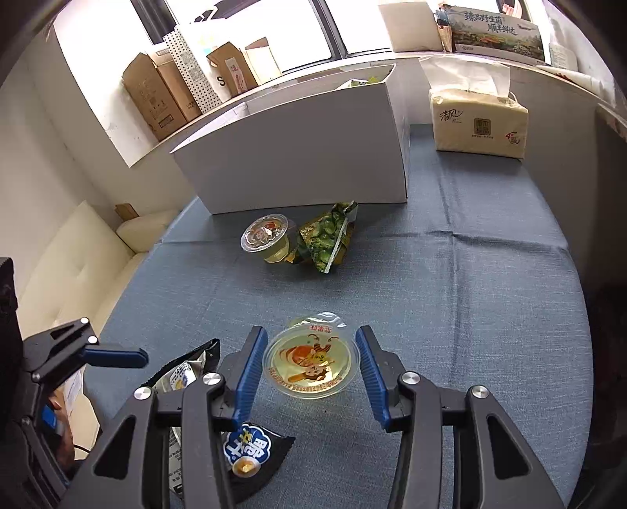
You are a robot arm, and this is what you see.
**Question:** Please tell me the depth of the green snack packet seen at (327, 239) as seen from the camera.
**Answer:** That's 18.3 centimetres.

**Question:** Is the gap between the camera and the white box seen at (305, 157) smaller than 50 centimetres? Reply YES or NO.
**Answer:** YES

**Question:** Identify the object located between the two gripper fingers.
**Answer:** A jelly cup with a clear lid

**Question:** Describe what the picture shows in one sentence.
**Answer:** A black and blue robot gripper reaches over a cloth-covered table holding jelly cups, snack packets, a large white box and a pack of tissues, with a window behind.

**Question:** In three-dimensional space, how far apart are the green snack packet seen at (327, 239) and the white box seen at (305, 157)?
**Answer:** Roughly 9.4 centimetres in a straight line.

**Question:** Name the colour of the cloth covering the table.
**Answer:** Greyish blue

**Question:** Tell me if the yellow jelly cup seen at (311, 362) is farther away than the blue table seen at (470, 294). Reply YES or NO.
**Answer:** NO

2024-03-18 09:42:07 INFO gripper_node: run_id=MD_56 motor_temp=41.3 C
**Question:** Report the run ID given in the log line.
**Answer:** MD_56

